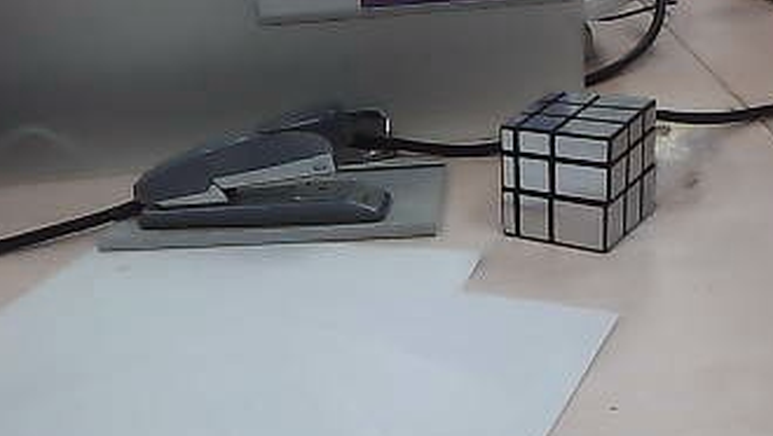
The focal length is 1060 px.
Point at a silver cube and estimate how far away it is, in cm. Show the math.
Pixel: (577, 165)
Endpoints: (577, 94), (577, 247)
Span in pixels = 247 - 94 = 153 px
Actual span ≈ 7.6 cm
Depth = focal length × actual span / span in pixels = 1060 × 7.6 / 153 = 52.7 cm
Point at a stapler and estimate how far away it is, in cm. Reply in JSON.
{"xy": [268, 179], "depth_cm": 56.3}
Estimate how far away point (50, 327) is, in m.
0.495
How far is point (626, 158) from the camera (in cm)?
50.3
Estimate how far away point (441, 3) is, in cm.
61.3
